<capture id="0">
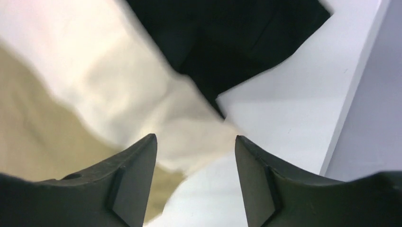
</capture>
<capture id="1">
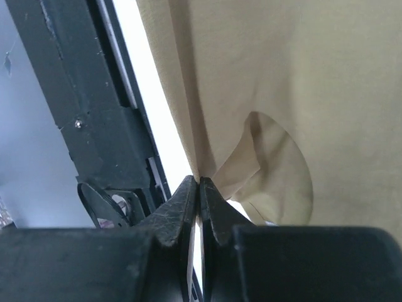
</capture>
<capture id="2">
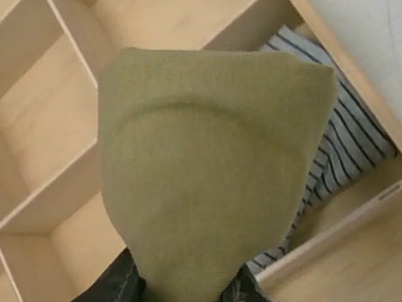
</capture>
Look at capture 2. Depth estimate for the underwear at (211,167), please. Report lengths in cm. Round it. It's about 11 centimeters away.
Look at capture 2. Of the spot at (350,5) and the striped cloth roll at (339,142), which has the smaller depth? It's the striped cloth roll at (339,142).
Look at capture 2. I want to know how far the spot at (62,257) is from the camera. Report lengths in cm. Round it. I'd estimate 34 centimeters.
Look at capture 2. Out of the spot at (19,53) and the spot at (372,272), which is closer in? The nearer one is the spot at (372,272).
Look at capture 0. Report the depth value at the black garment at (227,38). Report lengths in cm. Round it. About 16 centimeters.
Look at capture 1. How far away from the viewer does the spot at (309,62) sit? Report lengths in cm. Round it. Close to 16 centimeters.
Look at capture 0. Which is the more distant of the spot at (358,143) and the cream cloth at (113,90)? The spot at (358,143) is further.
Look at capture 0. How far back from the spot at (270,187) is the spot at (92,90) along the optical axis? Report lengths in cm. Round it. Estimated 10 centimeters.
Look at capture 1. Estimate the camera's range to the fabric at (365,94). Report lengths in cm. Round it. I'd estimate 15 centimeters.
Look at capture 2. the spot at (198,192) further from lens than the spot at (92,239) no
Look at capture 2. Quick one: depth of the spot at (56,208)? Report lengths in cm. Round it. Close to 33 centimeters.
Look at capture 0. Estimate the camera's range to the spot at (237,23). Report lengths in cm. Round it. I'd estimate 15 centimeters.
